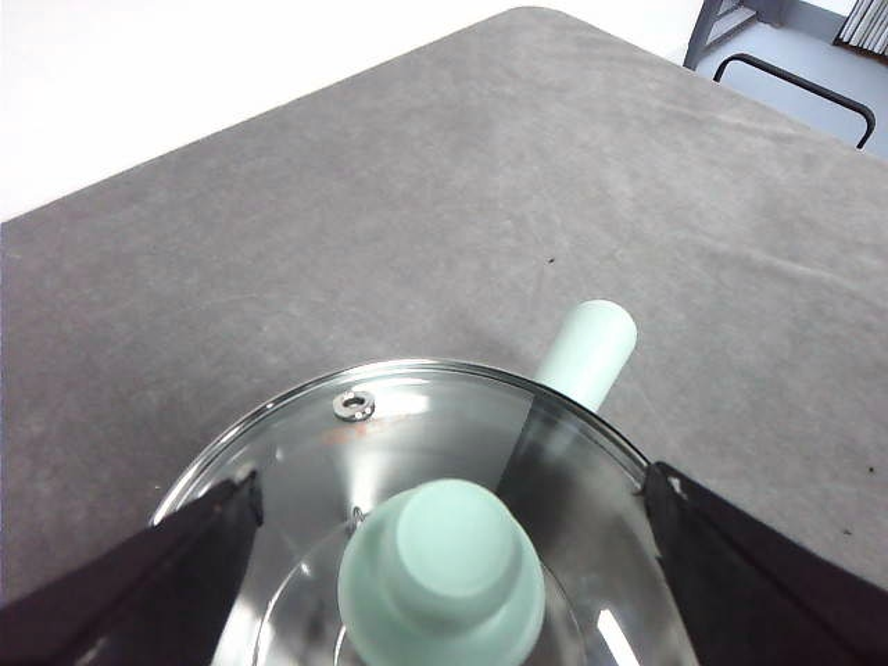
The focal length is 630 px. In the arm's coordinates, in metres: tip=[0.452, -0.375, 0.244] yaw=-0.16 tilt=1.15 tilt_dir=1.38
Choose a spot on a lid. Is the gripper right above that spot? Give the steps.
Lid: pixel (358, 436)
Going straight down, the gripper lands at: (453, 537)
Error right in the picture ≈ -0.029 m
Error up in the picture ≈ 0.052 m
Picture right, in the arm's axes = (cos(yaw), sin(yaw)) = (cos(-0.16), sin(-0.16)) = (0.987, -0.159)
Picture up, in the arm's axes = (-sin(yaw), cos(yaw)) = (0.159, 0.987)
Move = error right × picture right + error up × picture up = -0.029 × (0.987, -0.159) + 0.052 × (0.159, 0.987) = (-0.020, 0.056) m
Goal = tip + move = (0.452, -0.375) + (-0.020, 0.056) = (0.432, -0.319) m
Distance to move = √((-0.020)² + 0.056²) = 0.059 m
Lined up (within 0.02 m)? 0.059 ≥ 0.02, so no
